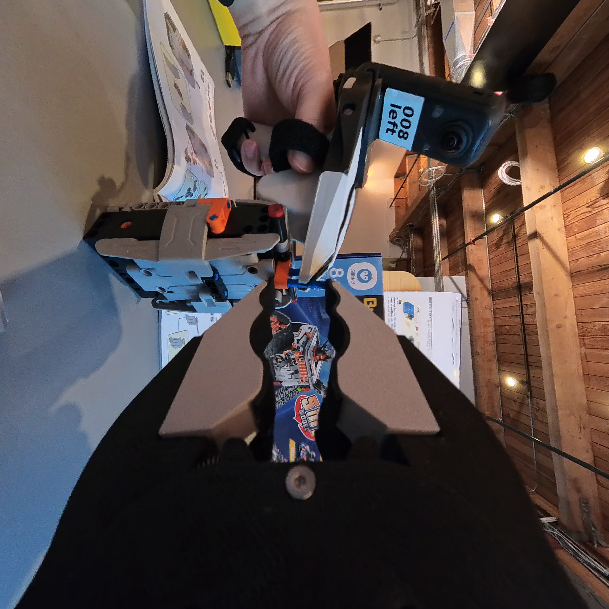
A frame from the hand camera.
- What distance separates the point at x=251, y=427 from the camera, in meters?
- 0.071 meters
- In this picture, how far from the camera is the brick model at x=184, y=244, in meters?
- 0.131 meters
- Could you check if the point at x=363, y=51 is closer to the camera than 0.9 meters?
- No
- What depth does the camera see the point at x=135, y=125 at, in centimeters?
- 18.3 centimeters
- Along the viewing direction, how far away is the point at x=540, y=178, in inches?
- 111.5 inches
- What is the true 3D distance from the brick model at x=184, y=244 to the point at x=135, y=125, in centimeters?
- 12.6 centimeters
